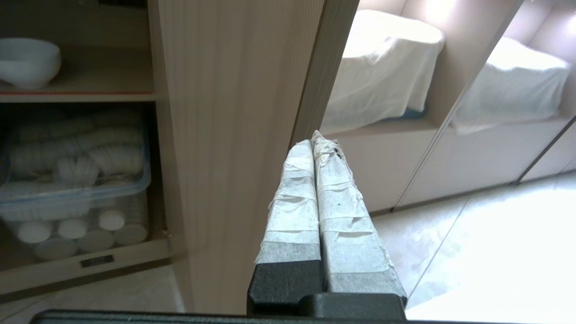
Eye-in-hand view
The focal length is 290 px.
Prompt: Could you estimate how far the point at (107, 202) is from the camera?
(A) 65cm
(B) 491cm
(C) 127cm
(D) 250cm
Response: (A)

Prompt: For the point at (144, 92) and the point at (545, 289), which is farther from the camera?
(A) the point at (545, 289)
(B) the point at (144, 92)
Response: (A)

Prompt: Checking: how far is the point at (475, 186) from my camera right now?
(A) 143cm
(B) 327cm
(C) 216cm
Response: (A)

Prompt: Need to know if the point at (493, 147) is further from the camera than the point at (140, 76).
(A) No
(B) Yes
Response: (B)

Prompt: What is the distance between the camera and the point at (519, 137)?
(A) 84cm
(B) 131cm
(C) 203cm
(D) 54cm
Response: (B)

Prompt: Estimate, in the real 3D scene, the distance from the point at (144, 92) to the point at (107, 202).
(A) 7cm
(B) 27cm
(C) 14cm
Response: (B)

